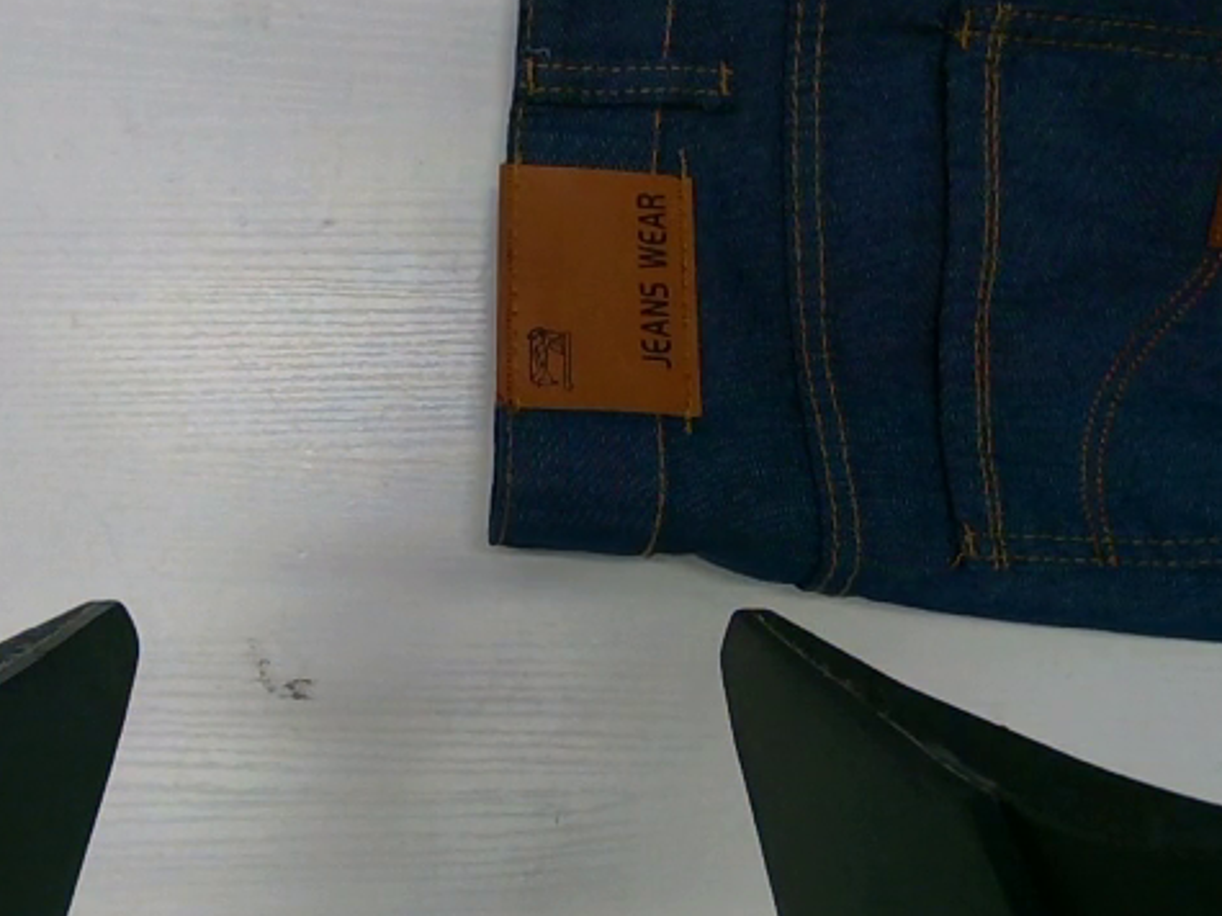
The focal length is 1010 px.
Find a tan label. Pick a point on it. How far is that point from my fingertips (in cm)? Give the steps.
Where the fingertips would meet: pixel (428, 625), depth ≈ 14.9 cm
Tan label: pixel (603, 292), depth ≈ 26.4 cm
Forward = object depth − fingertip depth = 26.4 − 14.9 = 11.5 cm
Right of the fingertips ≈ 4.1 cm
Down from the fingertips ≈ -7.4 cm
Distance = √(forward² + right² + down²) = √(11.5² + 4.1² + (-7.4)²) = 14.3 cm
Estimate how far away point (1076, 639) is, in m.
0.294
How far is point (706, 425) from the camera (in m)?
0.268
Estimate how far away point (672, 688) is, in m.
0.287
